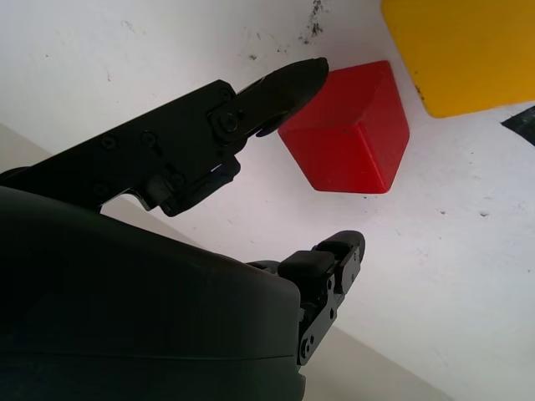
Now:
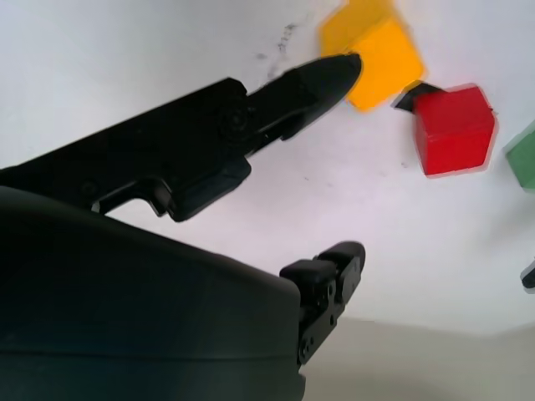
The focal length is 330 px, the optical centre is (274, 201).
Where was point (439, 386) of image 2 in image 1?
out of view
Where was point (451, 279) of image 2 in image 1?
[489, 366]
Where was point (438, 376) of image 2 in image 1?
out of view
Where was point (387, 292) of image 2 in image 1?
[403, 340]
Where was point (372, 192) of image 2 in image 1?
[422, 235]
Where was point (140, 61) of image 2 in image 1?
out of view
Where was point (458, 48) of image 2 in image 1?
out of view
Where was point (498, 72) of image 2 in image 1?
out of view
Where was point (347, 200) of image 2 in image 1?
[385, 231]
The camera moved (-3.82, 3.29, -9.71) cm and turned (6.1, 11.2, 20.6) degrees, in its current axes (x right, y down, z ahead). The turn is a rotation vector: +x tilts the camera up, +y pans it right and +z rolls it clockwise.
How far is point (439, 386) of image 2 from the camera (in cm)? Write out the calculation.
Same point in image 1: out of view, so can't triangulate
Depth by eye ≈ 100.4 cm
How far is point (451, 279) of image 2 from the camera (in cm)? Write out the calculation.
Same point in image 1: (489, 366)
Lens distortion: small
Without the rotation = (489, 366) rotated by (-6.1, -11.2, -20.6) degrees = (460, 318)
Parallax in y = 318 − 279 = 39 px
Pixels from centre = 318 − 201 = 117 px
Depth = (focal length × move down − pixels from centre × move ahead) / parallax = (330 × 3.29 − 117 × (-9.71)) / 39 = (1085.7 − (-1136.07)) / 39 = 2221.77 / 39 = 57.0 cm
